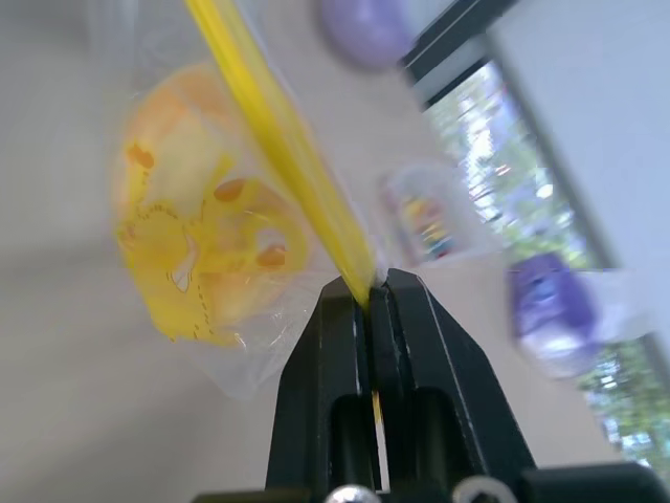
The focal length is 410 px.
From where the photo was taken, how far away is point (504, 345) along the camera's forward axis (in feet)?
1.399

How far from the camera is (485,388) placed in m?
0.063

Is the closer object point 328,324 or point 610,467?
point 610,467

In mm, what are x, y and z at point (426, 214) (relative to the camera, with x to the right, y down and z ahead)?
(100, -37, 422)

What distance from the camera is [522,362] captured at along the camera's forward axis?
436 mm

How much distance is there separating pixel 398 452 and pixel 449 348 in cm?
1.8

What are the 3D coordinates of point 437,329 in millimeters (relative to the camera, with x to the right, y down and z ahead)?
(18, 13, 70)

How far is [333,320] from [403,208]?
1.127 feet

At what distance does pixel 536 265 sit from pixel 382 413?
0.441 meters

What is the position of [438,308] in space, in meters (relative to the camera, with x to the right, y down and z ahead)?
(0.020, 0.010, 0.074)

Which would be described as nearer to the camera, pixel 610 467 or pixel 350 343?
pixel 610 467

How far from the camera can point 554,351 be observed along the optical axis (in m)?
0.406

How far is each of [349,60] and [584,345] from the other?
38.6 centimetres

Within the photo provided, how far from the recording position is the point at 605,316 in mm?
414

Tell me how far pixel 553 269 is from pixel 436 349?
0.444 meters

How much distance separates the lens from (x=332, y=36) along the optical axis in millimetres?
454

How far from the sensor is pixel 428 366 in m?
0.065

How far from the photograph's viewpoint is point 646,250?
0.545 m

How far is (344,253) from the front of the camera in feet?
0.252

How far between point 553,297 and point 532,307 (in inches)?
1.05
